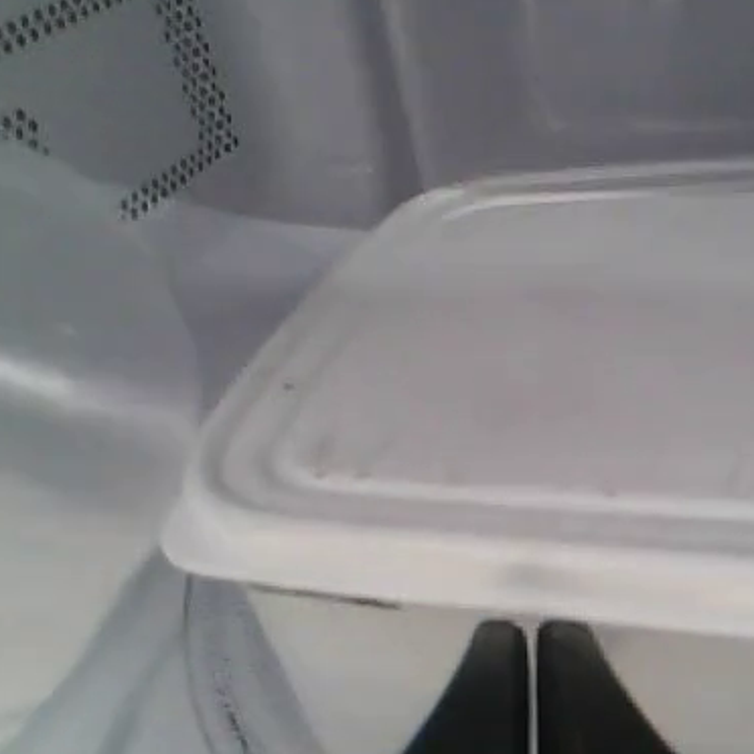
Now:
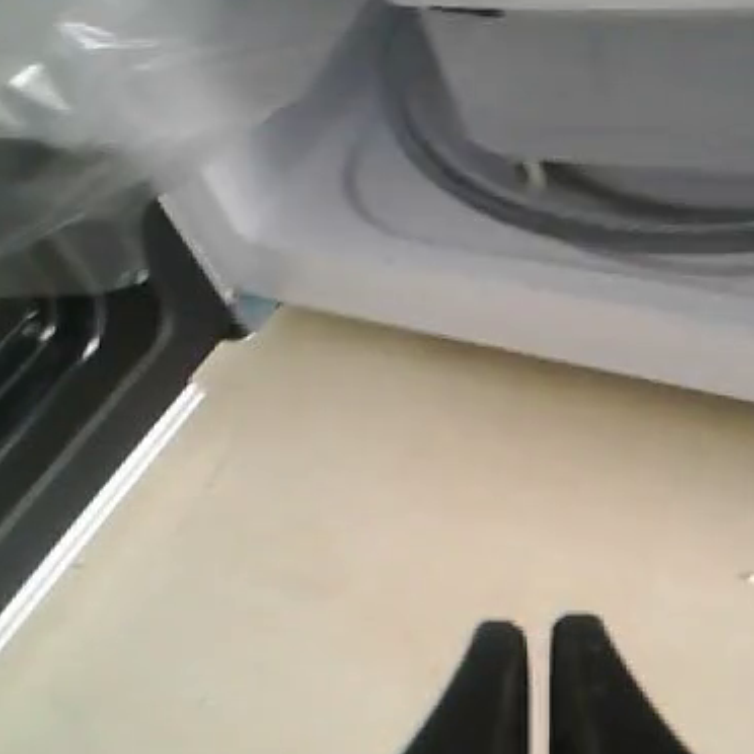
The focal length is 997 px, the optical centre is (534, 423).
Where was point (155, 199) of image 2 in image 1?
out of view
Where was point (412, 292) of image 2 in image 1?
out of view
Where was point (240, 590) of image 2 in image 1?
out of view
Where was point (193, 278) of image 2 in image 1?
out of view
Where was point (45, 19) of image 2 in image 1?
out of view
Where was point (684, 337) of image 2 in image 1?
out of view
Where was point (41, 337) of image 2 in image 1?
out of view
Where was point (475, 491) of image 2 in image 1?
out of view
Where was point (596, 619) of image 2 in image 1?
moved
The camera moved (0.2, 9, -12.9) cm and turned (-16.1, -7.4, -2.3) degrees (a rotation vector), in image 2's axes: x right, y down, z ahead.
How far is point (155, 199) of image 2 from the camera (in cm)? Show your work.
In image 1: out of view, so can't triangulate
Depth ~ 30.1 cm
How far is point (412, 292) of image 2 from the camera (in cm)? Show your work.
In image 1: out of view, so can't triangulate
Depth ~ 31.8 cm
